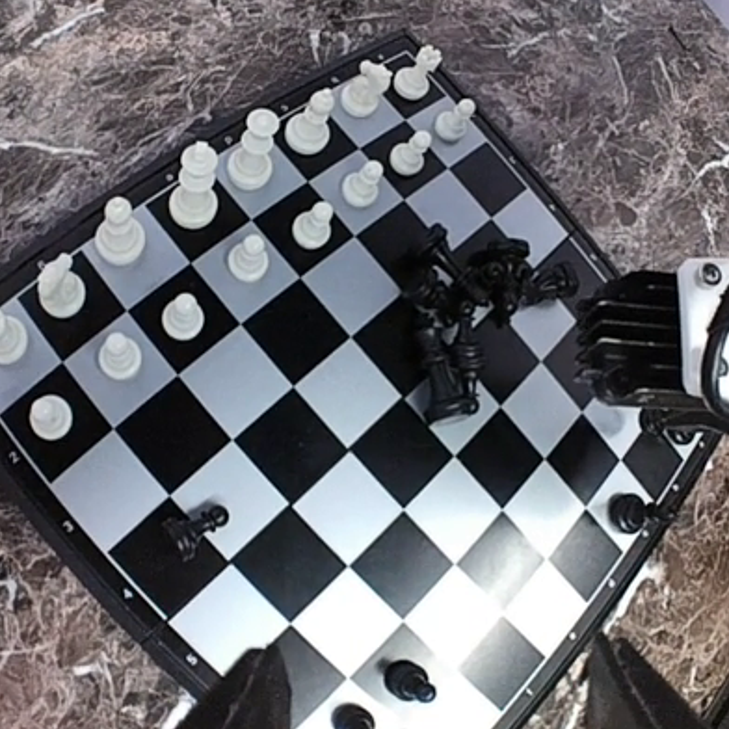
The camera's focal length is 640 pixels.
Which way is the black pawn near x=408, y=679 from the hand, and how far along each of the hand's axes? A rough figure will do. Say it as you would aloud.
Left by eight millimetres, then down by one hundred twenty-two millimetres, then forward by eighty-six millimetres.
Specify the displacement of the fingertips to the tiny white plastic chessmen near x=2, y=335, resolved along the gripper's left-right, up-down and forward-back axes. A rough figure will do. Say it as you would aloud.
Left by one hundred fifty millimetres, then up by ten millimetres, then forward by one hundred eleven millimetres.
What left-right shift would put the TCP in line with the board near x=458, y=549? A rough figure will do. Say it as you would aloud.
Right by eleven millimetres.
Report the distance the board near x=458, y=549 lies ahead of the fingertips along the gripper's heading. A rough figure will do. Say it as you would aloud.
One hundred thirty-one millimetres.
